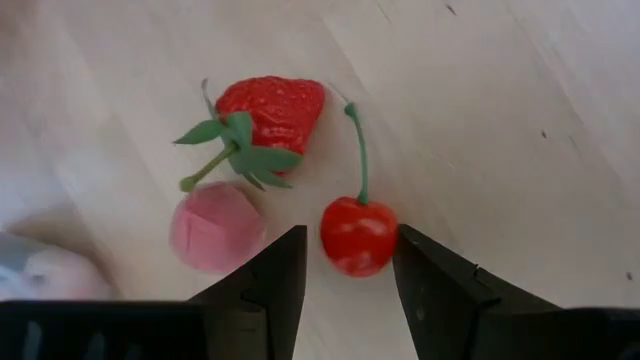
1. To crop this photo so the pink ball stays in but the red toy cherry near (358, 225) is cut off, which side should I trim from, left or right?
right
2. If the pink ball were pushed to the left in the image, would it end up nearer the photo's centre?
no
